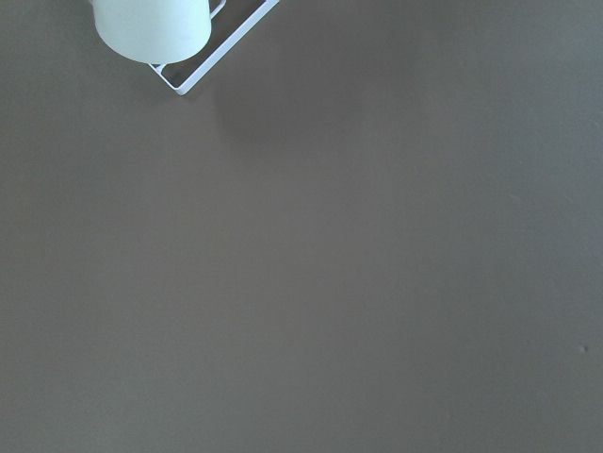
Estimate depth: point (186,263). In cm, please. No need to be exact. Roughly 34 cm.
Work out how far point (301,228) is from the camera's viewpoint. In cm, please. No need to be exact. Roughly 34 cm.
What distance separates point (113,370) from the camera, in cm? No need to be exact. Roughly 34 cm.
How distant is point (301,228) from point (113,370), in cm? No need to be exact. Roughly 18 cm.
